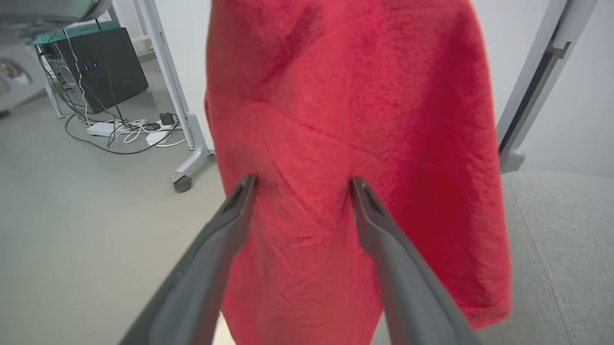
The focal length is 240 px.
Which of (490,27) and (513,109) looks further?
(513,109)

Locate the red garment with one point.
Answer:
(355, 119)

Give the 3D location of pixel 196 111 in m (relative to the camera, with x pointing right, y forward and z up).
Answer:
(-0.397, 0.859, 0.219)

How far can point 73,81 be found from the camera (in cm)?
130.3

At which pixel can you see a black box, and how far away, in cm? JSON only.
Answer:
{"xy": [103, 62], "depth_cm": 141.6}

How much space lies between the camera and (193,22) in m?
0.659

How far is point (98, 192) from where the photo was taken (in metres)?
0.889

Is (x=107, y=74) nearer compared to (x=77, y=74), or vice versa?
(x=77, y=74)

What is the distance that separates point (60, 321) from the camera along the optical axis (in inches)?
20.26

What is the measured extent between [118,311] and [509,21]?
42.48 inches

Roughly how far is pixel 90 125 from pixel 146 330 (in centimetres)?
181.8

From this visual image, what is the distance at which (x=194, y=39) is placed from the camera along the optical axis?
68.9 cm

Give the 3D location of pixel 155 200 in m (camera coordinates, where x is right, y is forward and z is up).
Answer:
(-0.543, 0.842, -0.106)

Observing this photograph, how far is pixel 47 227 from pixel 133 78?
145.4cm

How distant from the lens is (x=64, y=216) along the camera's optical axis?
788mm

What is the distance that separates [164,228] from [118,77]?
1527 mm

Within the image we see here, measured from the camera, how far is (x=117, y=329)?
1.649 feet

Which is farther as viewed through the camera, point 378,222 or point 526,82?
point 526,82

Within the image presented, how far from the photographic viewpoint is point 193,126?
89.5cm
